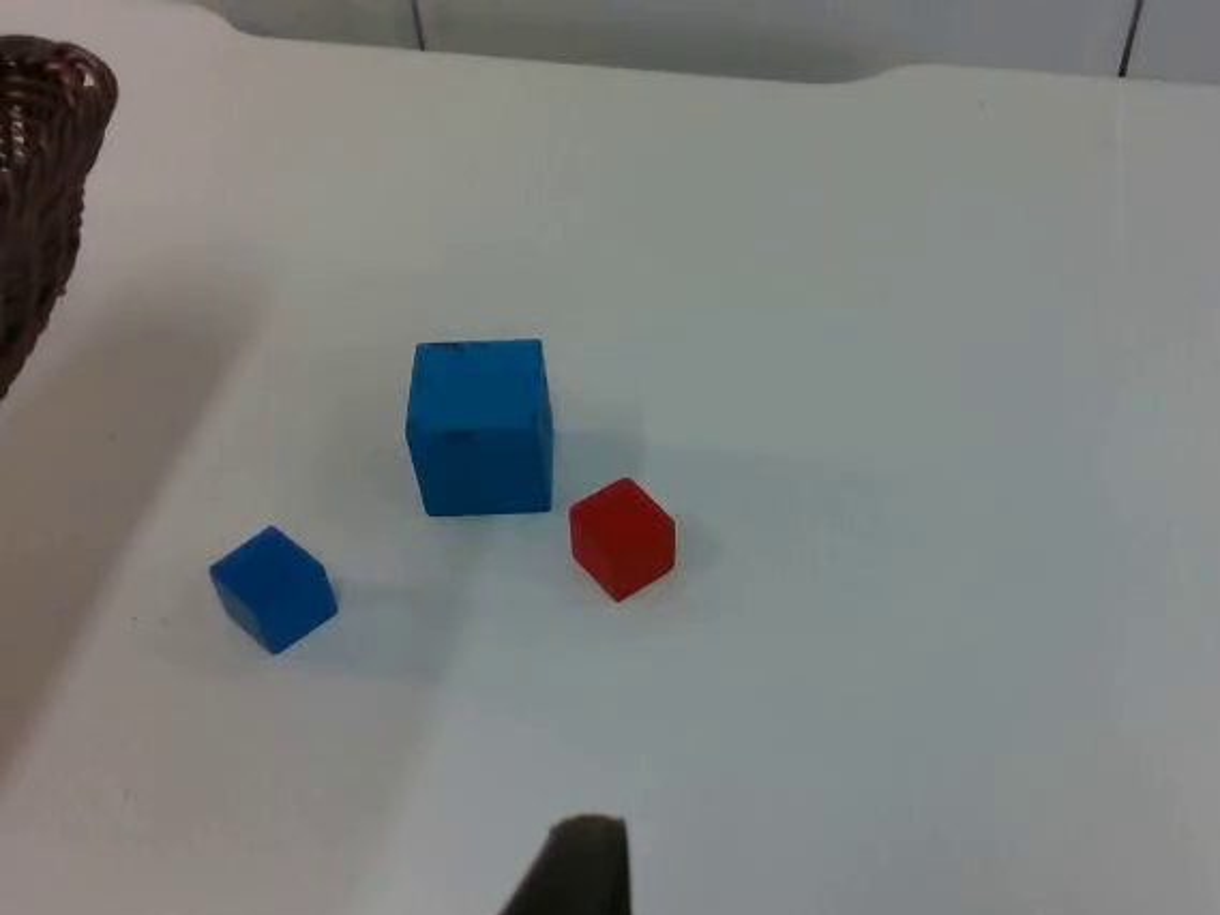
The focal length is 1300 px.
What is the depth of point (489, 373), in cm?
49.7
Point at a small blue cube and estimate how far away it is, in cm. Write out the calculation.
Pixel: (271, 586)
Endpoints: (242, 543), (305, 634)
Size in the image = √((305 − 242)² + (634 − 543)²) = 111 px
True size ≈ 4.0 cm
Distance from the camera = focal length × true size ÷ size in the image = 1300 × 4.0 ÷ 111 = 46.8 cm
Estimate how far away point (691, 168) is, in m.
0.668
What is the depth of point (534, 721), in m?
0.455
